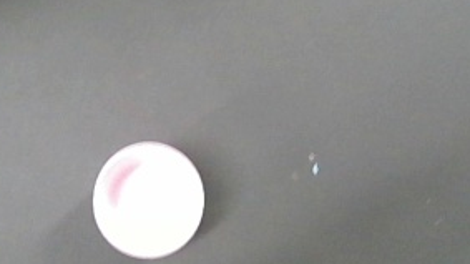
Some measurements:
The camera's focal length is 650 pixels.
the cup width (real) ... 83 millimetres
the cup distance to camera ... 475 millimetres
